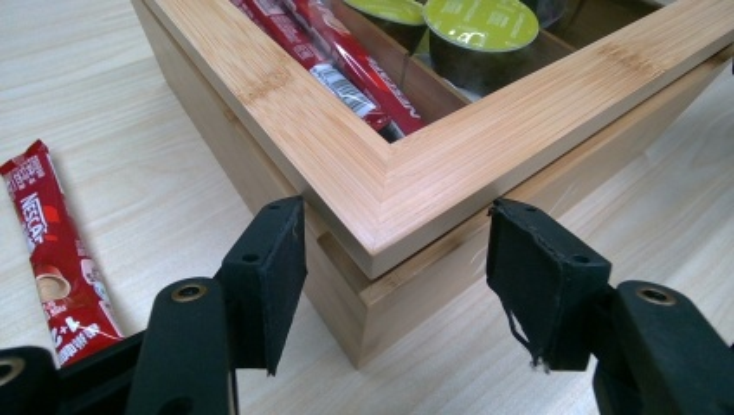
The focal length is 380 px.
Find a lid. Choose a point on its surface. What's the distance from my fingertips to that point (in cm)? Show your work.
Where the fingertips would meet: at (399, 232), depth ~ 11.4 cm
Lid: at (482, 25), depth ~ 16.8 cm
Forward = object depth - fingertip depth = 16.8 - 11.4 = 5.4 cm
Right of the fingertips ~ 4.2 cm
Down from the fingertips ~ -9.0 cm
Distance = sqrt(forward**2 + right**2 + down**2) = sqrt(5.4**2 + 4.2**2 + (-9.0)**2) = 11.3 cm
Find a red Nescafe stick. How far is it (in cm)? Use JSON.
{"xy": [71, 293], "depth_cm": 15.6}
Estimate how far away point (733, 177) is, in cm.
23.5
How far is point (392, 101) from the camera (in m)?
0.16
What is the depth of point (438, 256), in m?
0.10
